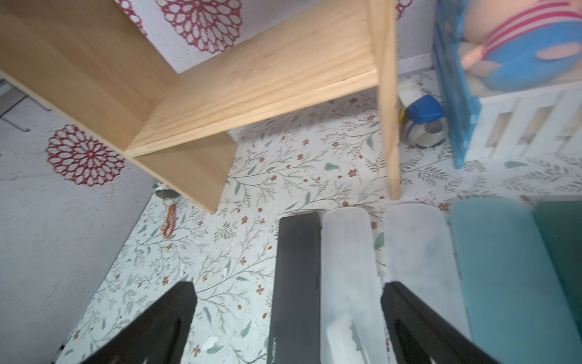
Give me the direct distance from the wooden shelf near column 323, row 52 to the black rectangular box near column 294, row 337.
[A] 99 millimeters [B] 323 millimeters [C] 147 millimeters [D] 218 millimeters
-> [B]
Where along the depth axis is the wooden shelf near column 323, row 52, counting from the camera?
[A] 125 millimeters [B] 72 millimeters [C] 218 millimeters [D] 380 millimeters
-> [C]
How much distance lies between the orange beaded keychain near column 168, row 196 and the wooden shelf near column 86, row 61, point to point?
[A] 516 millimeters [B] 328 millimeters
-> [B]
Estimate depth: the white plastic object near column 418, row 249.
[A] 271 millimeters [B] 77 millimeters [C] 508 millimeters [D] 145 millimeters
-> [A]
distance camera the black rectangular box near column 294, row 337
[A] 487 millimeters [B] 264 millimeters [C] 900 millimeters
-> [B]
